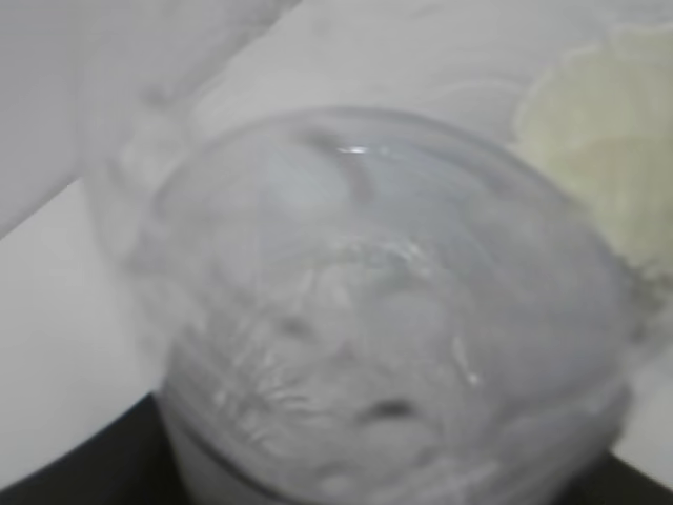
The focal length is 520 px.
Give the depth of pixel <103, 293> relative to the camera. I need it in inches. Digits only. 12.7
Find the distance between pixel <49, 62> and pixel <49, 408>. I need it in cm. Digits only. 21.0
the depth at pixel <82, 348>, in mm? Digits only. 305
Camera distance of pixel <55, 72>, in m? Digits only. 0.334
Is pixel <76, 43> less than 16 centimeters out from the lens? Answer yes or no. No
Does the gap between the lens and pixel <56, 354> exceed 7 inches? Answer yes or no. Yes
